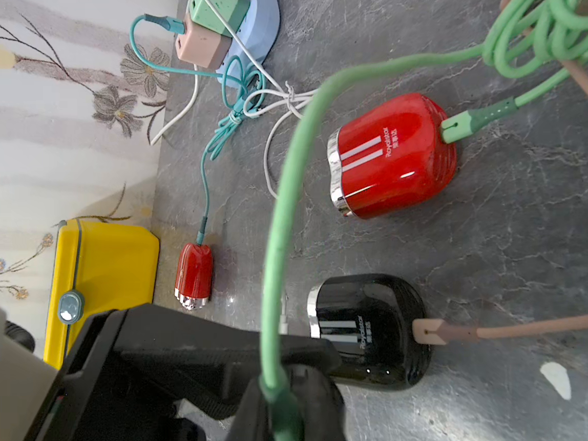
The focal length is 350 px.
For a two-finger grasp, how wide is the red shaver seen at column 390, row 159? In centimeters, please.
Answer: 6 centimeters
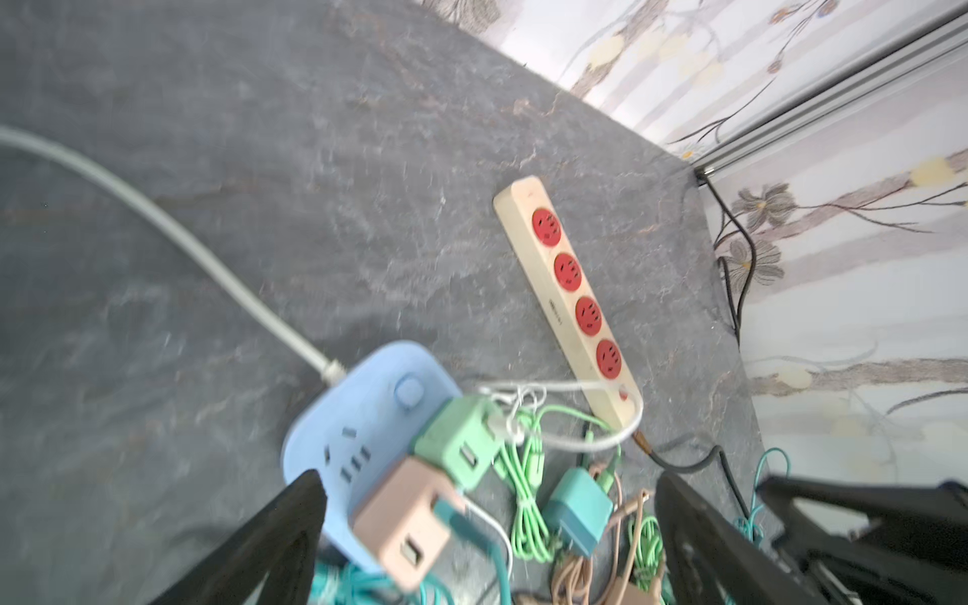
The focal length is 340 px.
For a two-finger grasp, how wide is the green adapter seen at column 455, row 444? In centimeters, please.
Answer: 4 centimeters
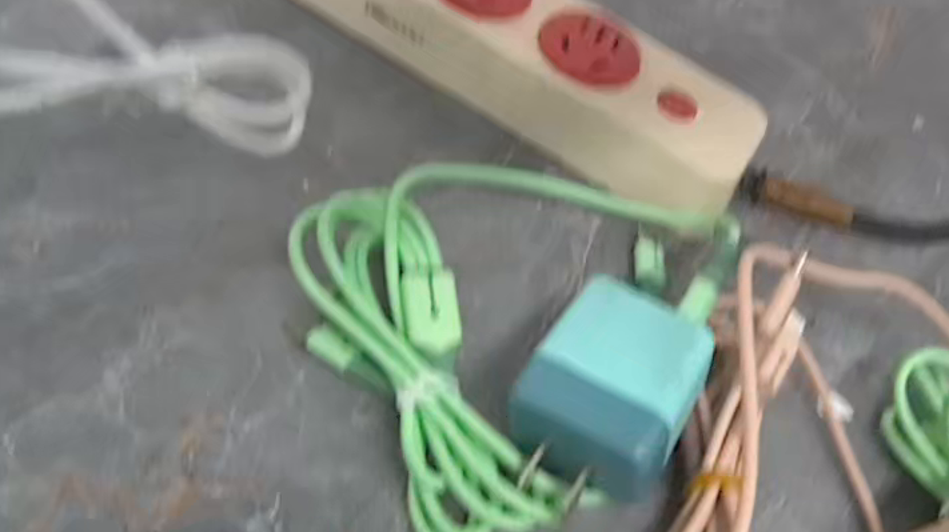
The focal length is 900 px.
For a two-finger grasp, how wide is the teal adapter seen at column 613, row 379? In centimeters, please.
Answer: 4 centimeters
